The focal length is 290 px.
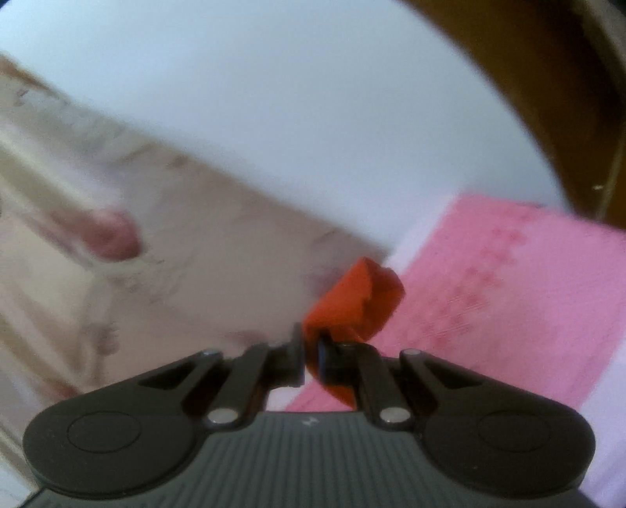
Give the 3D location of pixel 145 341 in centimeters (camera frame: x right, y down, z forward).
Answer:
(-31.6, 15.4, 48.8)

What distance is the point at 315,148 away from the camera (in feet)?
1.402

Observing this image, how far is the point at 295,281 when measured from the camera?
18.64 inches

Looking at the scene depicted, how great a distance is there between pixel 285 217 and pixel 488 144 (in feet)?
1.332

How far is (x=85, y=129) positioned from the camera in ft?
1.159

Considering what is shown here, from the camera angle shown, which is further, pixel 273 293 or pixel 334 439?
pixel 273 293

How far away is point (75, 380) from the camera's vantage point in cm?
47.5

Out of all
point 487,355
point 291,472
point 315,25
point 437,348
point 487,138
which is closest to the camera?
point 291,472

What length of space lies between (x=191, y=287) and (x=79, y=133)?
0.347m

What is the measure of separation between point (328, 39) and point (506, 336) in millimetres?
476

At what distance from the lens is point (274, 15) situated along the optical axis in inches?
13.88

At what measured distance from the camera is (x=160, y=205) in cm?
40.8

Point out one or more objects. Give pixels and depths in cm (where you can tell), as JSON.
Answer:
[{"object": "pale wall", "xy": [294, 98], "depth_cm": 40.1}, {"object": "orange-red garment", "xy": [352, 301]}]

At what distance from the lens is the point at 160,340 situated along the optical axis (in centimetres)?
49.1

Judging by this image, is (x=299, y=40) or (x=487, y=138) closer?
(x=299, y=40)

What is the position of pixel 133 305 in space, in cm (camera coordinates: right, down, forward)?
(-32.1, 8.1, 46.4)

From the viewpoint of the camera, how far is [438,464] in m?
0.040

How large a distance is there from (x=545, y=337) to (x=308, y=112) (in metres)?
0.418
